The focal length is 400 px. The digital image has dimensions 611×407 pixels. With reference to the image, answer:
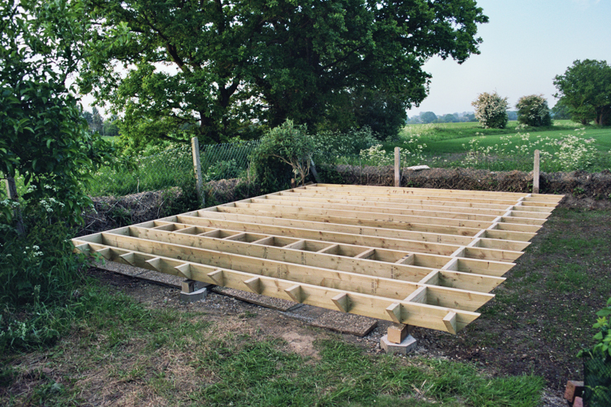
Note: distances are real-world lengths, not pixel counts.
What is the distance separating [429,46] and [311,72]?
208 inches

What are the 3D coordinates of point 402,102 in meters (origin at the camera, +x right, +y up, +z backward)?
(4.79, 4.99, -19.64)

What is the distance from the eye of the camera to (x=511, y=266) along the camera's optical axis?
123 inches

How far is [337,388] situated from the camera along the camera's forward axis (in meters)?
2.34

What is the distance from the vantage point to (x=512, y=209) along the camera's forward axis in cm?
541

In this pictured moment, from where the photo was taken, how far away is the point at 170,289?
414cm

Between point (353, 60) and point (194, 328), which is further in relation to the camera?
point (353, 60)

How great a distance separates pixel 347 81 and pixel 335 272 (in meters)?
13.2

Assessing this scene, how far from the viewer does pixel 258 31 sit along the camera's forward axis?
13.5 meters

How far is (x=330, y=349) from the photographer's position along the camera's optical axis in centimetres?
281

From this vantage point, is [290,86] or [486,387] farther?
[290,86]

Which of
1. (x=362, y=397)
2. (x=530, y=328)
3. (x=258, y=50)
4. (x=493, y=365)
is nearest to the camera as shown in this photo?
(x=362, y=397)

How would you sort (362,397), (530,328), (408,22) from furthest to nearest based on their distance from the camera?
(408,22)
(530,328)
(362,397)

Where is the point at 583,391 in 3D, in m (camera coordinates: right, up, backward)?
(1.46, -0.99, -2.10)

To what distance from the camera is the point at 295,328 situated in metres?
3.19

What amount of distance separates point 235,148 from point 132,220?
9.96ft

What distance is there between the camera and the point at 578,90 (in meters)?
38.8

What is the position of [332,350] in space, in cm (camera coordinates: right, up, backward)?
(19, -103, -280)

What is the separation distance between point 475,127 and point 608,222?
85.1 ft

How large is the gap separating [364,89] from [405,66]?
1.84 meters

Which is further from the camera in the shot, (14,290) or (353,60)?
(353,60)

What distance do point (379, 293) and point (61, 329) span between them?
8.04ft

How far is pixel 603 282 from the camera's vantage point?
4.22 meters
